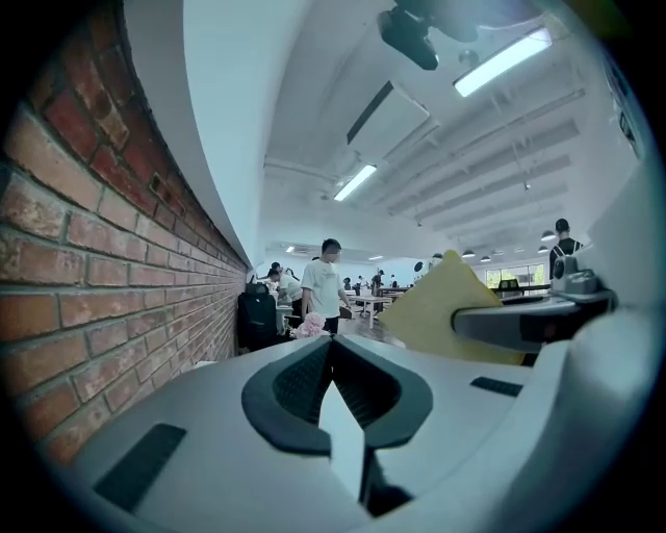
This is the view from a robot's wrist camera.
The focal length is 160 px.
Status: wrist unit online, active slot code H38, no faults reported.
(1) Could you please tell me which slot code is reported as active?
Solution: H38
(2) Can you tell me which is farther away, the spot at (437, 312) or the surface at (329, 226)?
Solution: the surface at (329, 226)
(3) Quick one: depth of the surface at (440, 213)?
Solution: around 4.2 meters
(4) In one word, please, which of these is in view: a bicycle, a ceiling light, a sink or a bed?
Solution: Light
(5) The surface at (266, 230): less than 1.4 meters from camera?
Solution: nope
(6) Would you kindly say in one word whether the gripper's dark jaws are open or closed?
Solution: Closed
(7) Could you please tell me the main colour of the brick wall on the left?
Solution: Reddish brown
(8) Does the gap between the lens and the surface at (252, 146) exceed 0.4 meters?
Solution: yep
